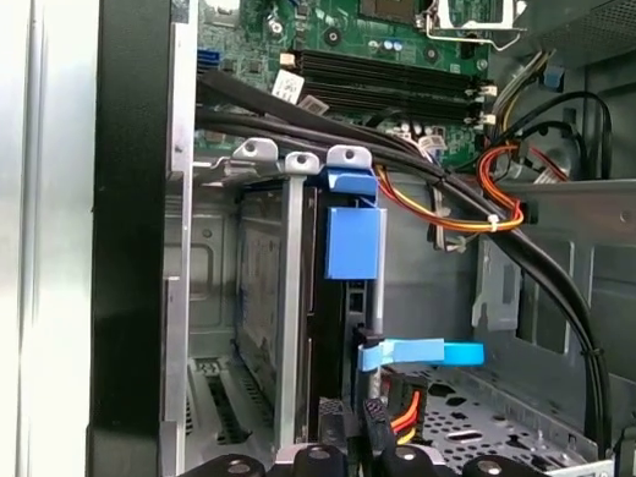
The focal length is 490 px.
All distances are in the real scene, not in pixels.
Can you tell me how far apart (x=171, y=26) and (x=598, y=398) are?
25.8 centimetres

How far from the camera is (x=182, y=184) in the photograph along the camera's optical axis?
147mm

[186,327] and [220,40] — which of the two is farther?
[220,40]

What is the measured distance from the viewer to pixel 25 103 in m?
0.28

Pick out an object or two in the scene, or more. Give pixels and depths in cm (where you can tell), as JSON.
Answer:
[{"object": "metal drive cage", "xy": [259, 292], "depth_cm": 25.2}, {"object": "disk", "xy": [351, 244], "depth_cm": 17.6}, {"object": "blue data cable", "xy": [406, 352]}]

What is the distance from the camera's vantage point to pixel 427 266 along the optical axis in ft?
1.21

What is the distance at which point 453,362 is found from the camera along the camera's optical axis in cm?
18.3

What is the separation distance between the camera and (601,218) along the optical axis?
26.5 cm

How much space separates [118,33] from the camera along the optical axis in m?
0.13

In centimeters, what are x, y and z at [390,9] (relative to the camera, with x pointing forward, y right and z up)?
(32.4, 5.0, 15.7)

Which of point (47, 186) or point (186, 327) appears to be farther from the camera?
point (47, 186)

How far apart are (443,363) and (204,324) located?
0.583 ft

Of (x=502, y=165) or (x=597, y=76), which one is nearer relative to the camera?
(x=502, y=165)

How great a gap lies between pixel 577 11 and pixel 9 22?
1.105ft

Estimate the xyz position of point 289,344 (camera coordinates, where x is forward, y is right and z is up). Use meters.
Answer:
(0.175, -0.010, -0.038)

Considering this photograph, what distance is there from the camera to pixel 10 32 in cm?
27.2

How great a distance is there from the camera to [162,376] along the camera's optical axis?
0.472 feet

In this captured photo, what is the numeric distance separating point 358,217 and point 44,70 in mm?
221
